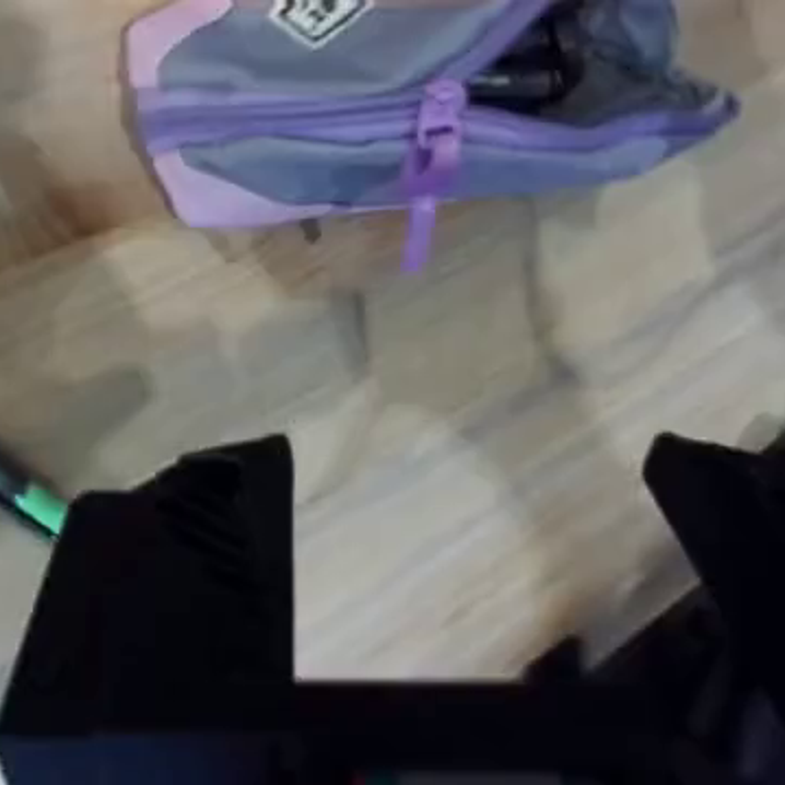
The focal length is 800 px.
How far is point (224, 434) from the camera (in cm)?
32.1
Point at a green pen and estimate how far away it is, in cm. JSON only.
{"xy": [20, 493], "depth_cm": 27.4}
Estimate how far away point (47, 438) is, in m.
0.283
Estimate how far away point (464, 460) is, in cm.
39.8
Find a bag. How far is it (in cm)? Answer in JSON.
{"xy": [331, 108], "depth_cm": 22.3}
